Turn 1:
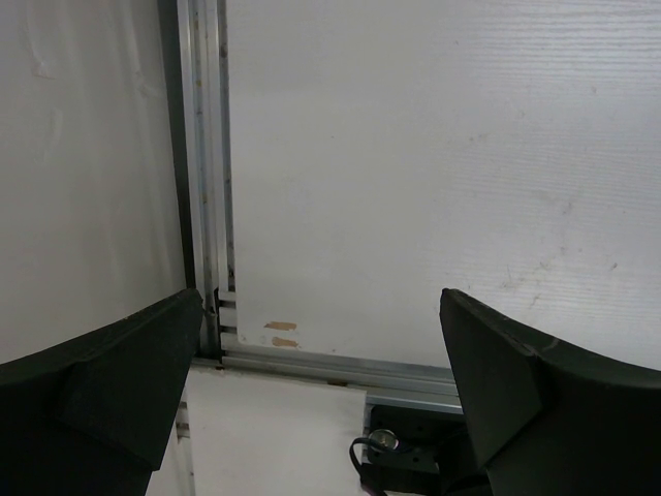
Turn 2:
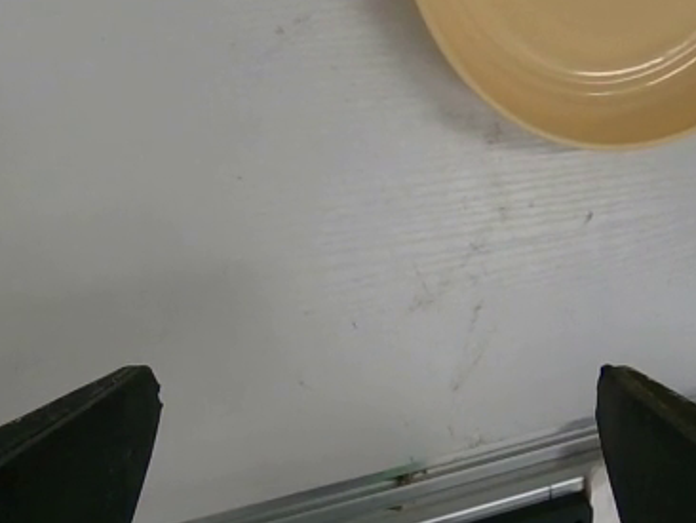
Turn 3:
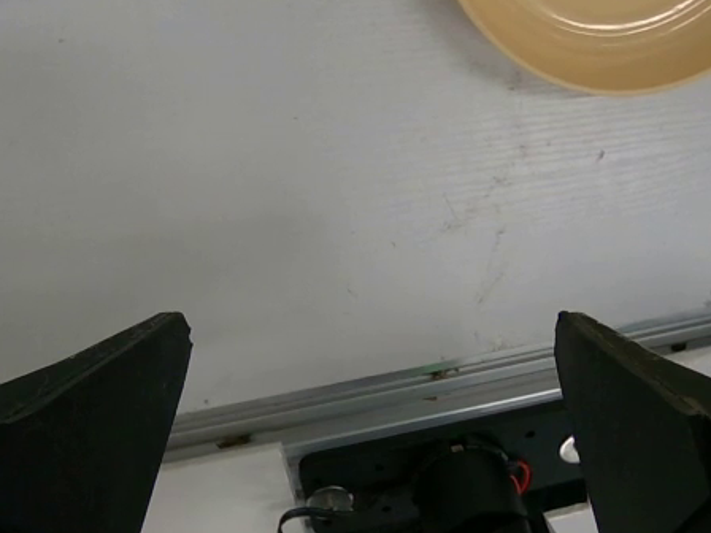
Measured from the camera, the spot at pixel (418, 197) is 0.311 metres away.
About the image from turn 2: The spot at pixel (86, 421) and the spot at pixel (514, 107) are 0.205 metres apart.
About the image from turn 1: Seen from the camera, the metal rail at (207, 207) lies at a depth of 0.389 metres.
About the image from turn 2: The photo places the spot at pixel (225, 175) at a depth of 0.285 metres.
